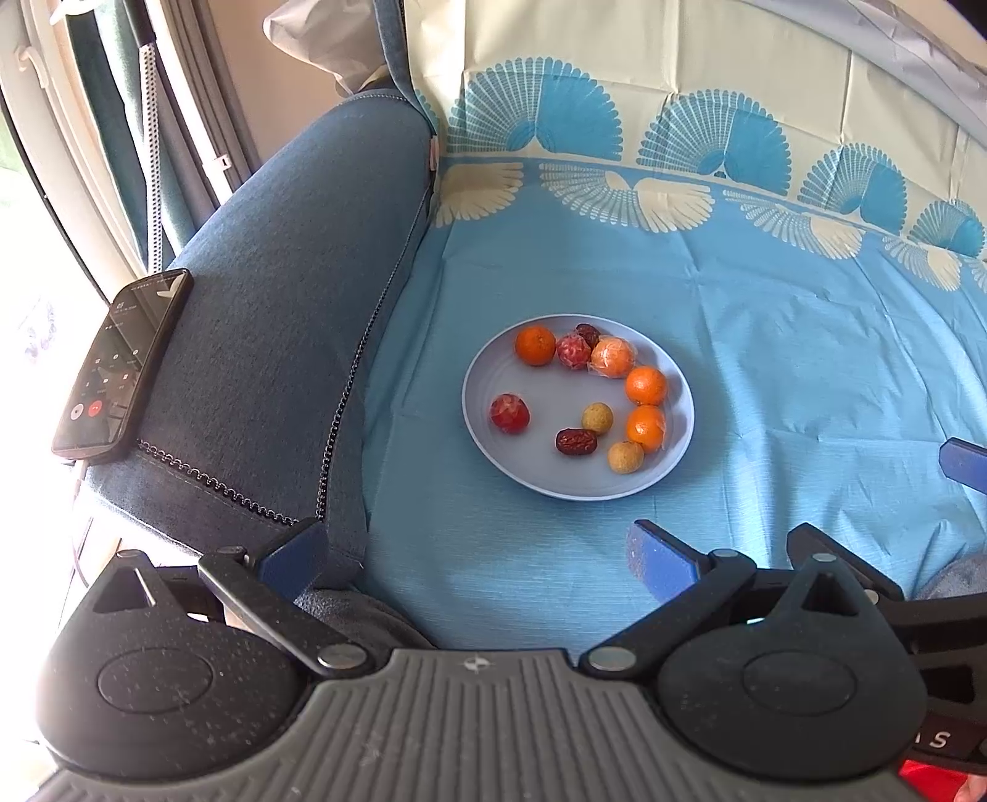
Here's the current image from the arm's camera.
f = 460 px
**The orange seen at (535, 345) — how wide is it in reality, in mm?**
37 millimetres.

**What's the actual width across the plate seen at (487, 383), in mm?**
198 millimetres.

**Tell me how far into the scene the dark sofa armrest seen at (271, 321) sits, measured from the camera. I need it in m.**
0.296 metres.

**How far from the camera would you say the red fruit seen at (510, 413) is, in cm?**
36.9 centimetres.

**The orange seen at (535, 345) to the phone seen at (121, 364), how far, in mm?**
338 millimetres.

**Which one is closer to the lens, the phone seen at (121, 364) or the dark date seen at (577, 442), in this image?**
The phone.

